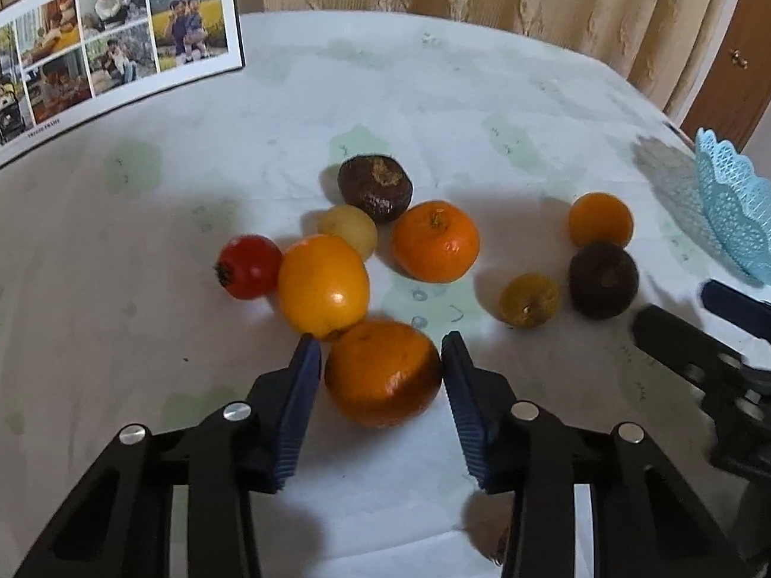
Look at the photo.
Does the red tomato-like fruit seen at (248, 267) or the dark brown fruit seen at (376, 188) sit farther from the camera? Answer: It would be the dark brown fruit.
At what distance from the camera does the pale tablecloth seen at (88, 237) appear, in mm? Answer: The depth is 160mm.
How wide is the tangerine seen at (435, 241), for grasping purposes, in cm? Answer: Around 4.0cm across.
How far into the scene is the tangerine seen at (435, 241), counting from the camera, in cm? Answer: Depth: 15.2cm.
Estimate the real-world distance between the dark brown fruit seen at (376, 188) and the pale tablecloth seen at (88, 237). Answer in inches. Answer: Around 6.6in, point to point.
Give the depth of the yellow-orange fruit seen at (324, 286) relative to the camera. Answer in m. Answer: The yellow-orange fruit seen at (324, 286) sits about 0.129m away.
